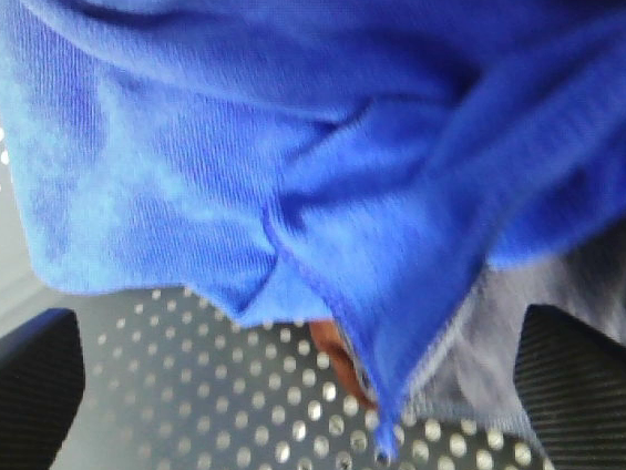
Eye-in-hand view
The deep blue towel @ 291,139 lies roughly 2.9 inches from the fingertips.
